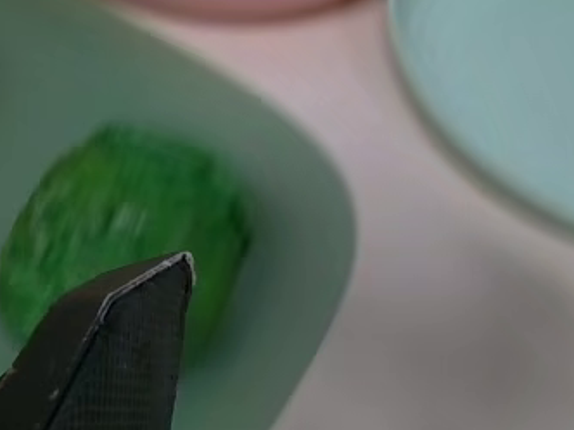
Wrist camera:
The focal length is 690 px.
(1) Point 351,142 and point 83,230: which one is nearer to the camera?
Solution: Point 83,230.
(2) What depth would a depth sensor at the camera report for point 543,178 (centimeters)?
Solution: 23.3 cm.
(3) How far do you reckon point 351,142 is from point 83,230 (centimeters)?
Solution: 11.8 cm.
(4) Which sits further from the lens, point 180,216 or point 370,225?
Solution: Point 370,225.
